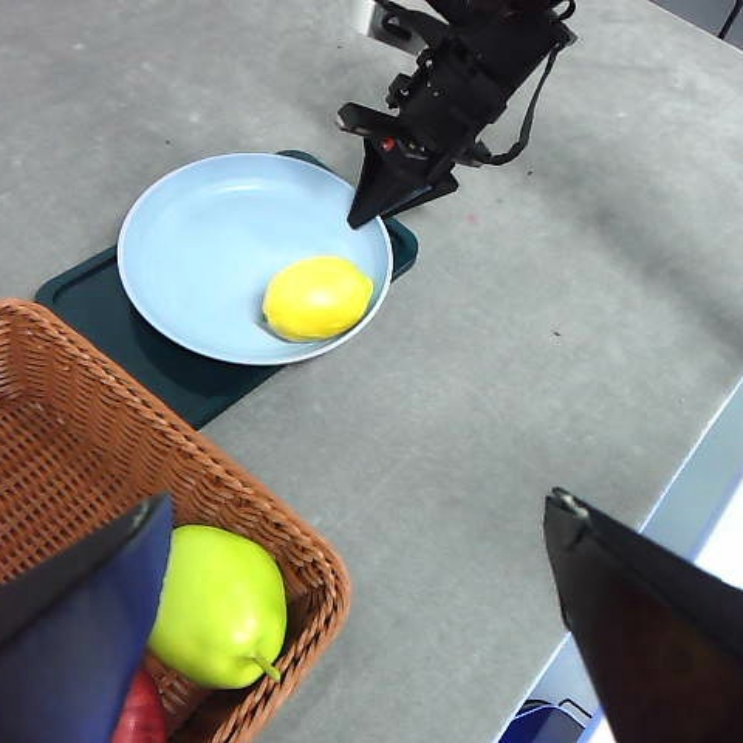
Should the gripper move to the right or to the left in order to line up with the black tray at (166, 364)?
Left
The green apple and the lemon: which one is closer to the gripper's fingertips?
The green apple
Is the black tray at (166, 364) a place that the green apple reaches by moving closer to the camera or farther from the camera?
Farther
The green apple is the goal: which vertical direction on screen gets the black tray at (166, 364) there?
Down
